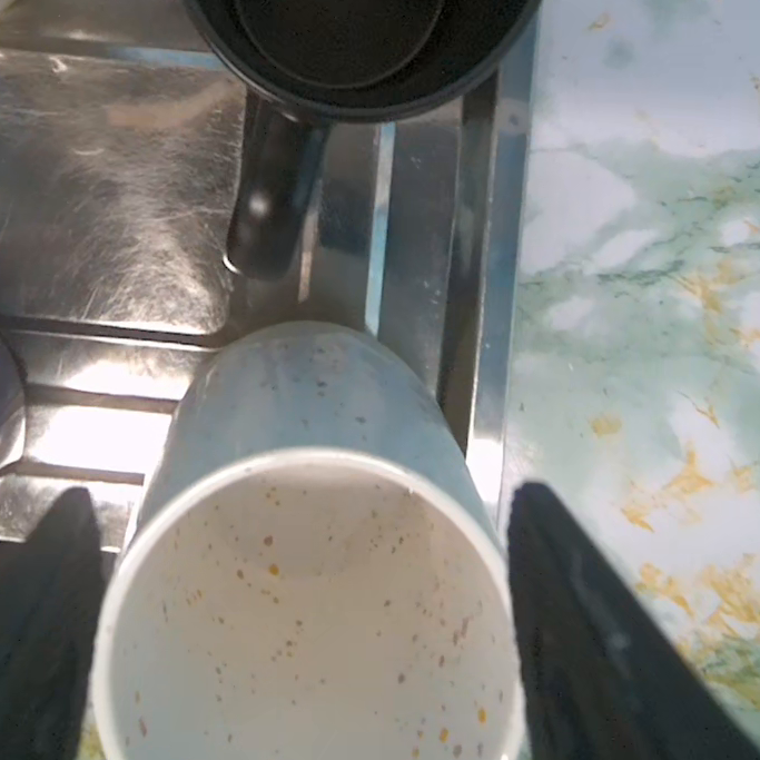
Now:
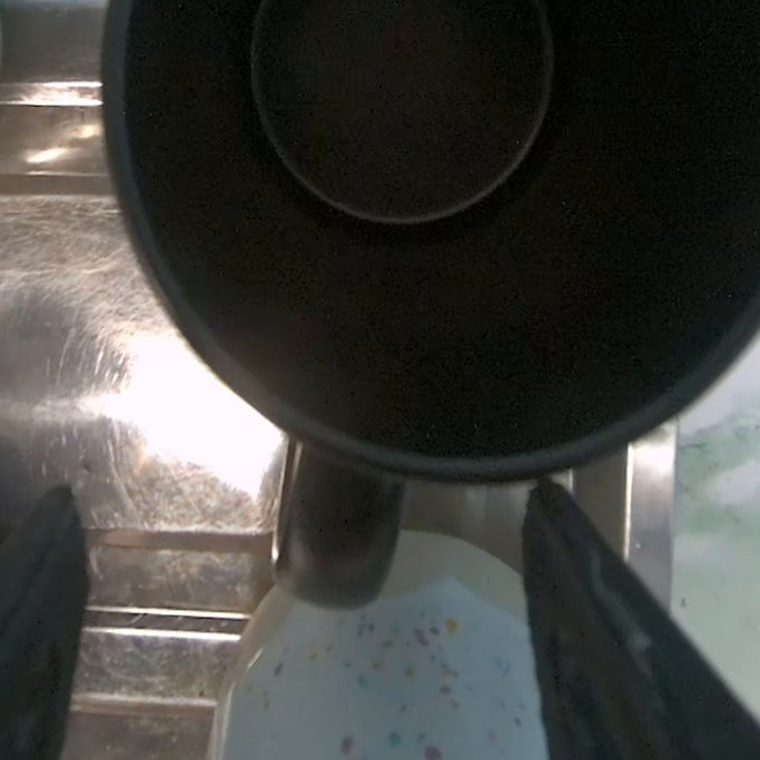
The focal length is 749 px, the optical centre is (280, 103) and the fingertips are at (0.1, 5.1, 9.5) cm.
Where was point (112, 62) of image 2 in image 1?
out of view
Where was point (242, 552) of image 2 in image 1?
[191, 348]
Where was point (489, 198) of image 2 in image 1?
[395, 74]
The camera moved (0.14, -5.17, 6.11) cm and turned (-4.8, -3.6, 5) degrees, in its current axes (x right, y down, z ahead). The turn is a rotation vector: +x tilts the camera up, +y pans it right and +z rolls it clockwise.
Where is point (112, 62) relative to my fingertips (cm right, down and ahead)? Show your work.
Match in image 1: out of view, so can't triangulate
Depth ~ 7.9 cm
Right of the camera = (x - centre x) * depth / focal length = (112 - 280) * 7.9 / 749 = -1.8 cm
Down from the camera = (y - centre y) * depth / focal length = (62 - 103) * 7.9 / 749 = -0.4 cm
From the fingertips = (right, down, depth) - fingertips = (-1.8, -0.4, 7.9) - (0.1, 5.1, 9.5) = (-1.9, -5.5, -1.6) cm
Between the fingers? no
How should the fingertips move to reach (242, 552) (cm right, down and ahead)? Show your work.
Match in image 1: (191, 348)
Lens distortion: small
With the camera's turn undone = (191, 348) rotated by (4.8, 3.6, -5) degrees = (258, 284)
Shift in y = 284 - 552 = -268 px
Pixels from centre = 284 - 103 = 181 px
Depth = (focal length * move down - pixels from centre * move ahead) / shift = (749 * (-5.17) - 181 * 6.11) / (-268) = (-3872.33 - 1105.91) / (-268) = -4978.24 / (-268) = 18.6 cm
Right of the camera ~ -1.0 cm
Down from the camera ~ 10.4 cm
From the fingertips = (right, down, depth) - fingertips = (-1.0, 10.4, 18.6) - (0.1, 5.1, 9.5) = (-1.1, 5.3, 9.1) cm
Between the fingers? no
